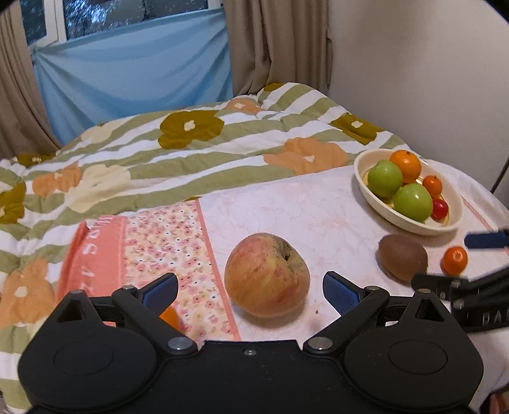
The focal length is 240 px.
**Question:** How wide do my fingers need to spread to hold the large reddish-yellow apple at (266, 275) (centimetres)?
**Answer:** 6.9 centimetres.

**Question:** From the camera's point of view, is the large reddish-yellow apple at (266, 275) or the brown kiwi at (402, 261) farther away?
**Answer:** The brown kiwi.

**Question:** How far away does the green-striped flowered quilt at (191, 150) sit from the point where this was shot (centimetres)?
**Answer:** 76.6 centimetres.

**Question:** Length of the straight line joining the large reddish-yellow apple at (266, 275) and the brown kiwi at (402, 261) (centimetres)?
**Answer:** 15.5 centimetres.

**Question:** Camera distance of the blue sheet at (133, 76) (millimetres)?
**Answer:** 1048 millimetres.

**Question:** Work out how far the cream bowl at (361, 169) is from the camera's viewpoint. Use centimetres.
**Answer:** 34.1 centimetres.

